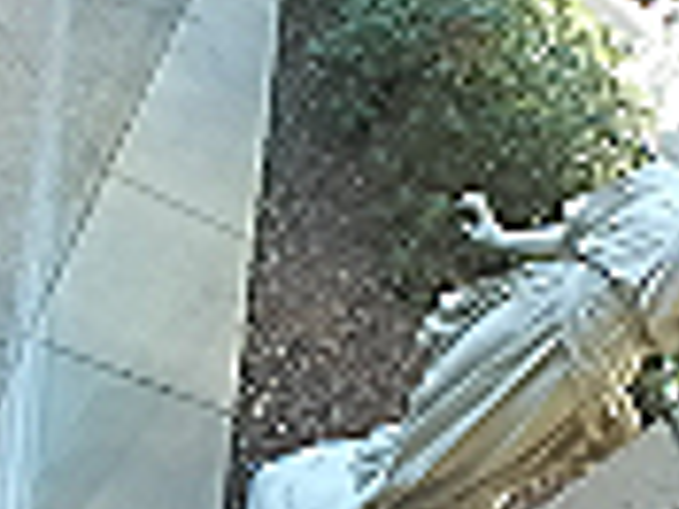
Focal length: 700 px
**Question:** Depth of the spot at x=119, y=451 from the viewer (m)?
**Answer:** 1.41

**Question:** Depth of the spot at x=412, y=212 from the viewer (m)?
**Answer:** 2.45

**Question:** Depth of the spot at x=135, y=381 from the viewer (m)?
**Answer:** 1.55

